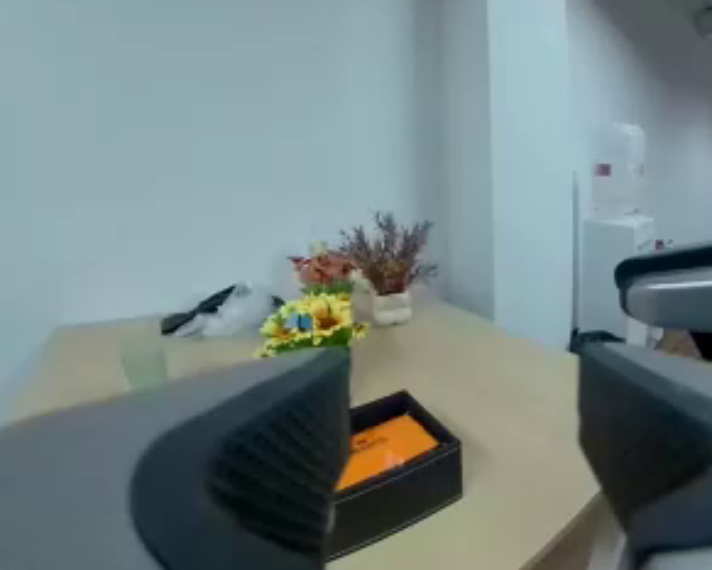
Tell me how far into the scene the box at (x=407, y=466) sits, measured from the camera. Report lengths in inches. Approximately 15.5 inches
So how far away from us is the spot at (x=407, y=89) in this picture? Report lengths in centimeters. Approximately 122.1 centimeters
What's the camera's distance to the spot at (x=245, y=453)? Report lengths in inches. Approximately 2.7 inches
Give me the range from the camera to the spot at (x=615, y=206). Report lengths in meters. Approximately 1.450 meters
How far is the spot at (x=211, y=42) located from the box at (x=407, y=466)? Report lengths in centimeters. Approximately 112.4 centimeters
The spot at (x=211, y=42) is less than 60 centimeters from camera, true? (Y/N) N
